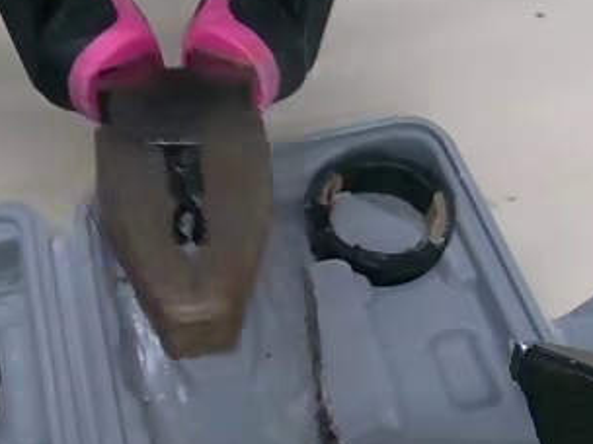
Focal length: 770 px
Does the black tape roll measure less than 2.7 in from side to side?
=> Yes.
